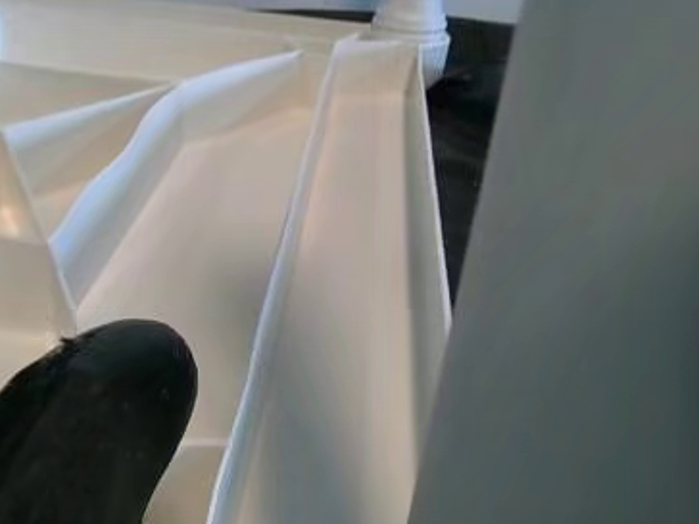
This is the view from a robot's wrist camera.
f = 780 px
Tell which is farther away: the leg seen at (698, 298) or the point at (72, 382).

The more distant is the point at (72, 382).

How far back from the lens is the point at (221, 45) in cm? No need to be exact.

Its depth is about 46 centimeters.

Could you estimate how far the point at (413, 71) is from the camera in cm? No need to be exact.

Roughly 45 centimeters from the viewpoint.

What's farther from the viewpoint: the point at (588, 39) or the point at (265, 62)?

That would be the point at (265, 62).

Depth to the point at (630, 419), please. In cm, please. No need to be exact.

I'd estimate 5 centimeters.

Judging from the image, how far is the leg seen at (698, 298) from the point at (265, 62) in cm? No need to be exact.

About 38 centimeters apart.

How far does the camera sit from the point at (323, 50) in cm? No need to be exact.

Its depth is about 46 centimeters.

